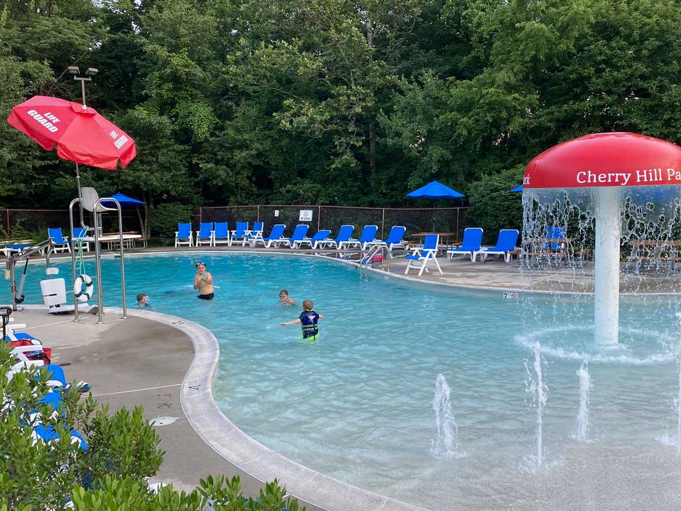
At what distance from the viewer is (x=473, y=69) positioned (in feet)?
82.2

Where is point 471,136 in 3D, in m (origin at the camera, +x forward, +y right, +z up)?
(21.37, 5.16, 4.69)

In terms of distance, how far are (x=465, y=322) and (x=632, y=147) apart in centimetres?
423

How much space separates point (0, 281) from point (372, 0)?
18596mm

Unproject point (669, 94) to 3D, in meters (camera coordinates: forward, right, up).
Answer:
(18.13, 11.01, 5.38)

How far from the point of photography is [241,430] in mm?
4819

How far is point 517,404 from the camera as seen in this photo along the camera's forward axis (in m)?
5.75

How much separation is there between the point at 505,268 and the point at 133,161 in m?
18.8

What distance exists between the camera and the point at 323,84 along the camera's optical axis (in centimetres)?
2706

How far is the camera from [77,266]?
65.4 feet

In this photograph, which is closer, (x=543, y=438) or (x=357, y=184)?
(x=543, y=438)

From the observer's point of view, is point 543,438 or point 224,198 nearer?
point 543,438

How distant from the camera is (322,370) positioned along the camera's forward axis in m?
7.05

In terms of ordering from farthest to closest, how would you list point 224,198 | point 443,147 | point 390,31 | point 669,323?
point 224,198 > point 390,31 > point 443,147 > point 669,323

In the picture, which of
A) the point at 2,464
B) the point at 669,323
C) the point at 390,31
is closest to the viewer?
the point at 2,464

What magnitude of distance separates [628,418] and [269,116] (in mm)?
26207

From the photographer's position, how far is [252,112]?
28.2m

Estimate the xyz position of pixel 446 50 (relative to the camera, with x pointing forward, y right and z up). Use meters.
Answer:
(27.05, 5.28, 10.17)

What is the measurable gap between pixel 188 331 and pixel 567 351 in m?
5.40

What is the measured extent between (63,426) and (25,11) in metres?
34.7

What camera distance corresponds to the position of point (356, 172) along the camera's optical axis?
27.8 metres

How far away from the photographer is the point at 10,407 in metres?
2.57

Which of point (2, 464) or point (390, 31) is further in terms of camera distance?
point (390, 31)
